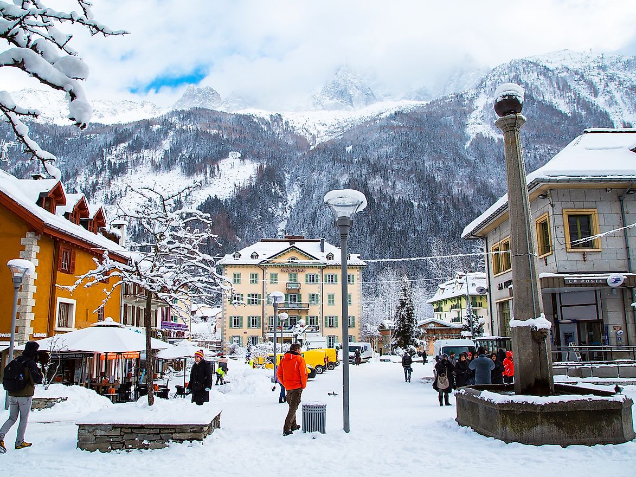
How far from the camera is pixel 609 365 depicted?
17979 mm

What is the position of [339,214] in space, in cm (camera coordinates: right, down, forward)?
(42, -47, 1021)

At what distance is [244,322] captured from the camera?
64.8 meters

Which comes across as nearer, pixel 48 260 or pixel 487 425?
pixel 487 425

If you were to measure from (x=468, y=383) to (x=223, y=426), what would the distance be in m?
10.0

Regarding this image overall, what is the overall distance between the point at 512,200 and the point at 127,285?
27741 millimetres

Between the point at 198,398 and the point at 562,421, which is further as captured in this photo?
the point at 198,398

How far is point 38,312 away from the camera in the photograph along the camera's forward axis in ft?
72.1

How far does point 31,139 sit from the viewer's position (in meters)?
5.05

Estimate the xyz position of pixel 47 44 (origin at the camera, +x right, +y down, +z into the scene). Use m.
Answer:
(-2.41, -1.73, 4.73)

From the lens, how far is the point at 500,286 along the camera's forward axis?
26.7m

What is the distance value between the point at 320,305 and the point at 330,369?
2846 centimetres

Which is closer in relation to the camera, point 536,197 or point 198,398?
point 198,398

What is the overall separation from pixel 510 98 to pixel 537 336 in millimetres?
4858

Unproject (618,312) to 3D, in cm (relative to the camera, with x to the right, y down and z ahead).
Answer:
(1188, 293, 2029)

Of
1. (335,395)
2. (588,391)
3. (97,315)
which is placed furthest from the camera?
(97,315)

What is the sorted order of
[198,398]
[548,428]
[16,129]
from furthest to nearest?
1. [198,398]
2. [548,428]
3. [16,129]

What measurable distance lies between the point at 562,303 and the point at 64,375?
2175 centimetres

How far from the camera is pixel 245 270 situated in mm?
65664

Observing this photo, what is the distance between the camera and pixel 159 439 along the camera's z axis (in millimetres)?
8373

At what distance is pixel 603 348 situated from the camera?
19923 mm

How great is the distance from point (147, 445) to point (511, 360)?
11228 millimetres

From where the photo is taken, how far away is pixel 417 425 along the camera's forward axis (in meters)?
10.3
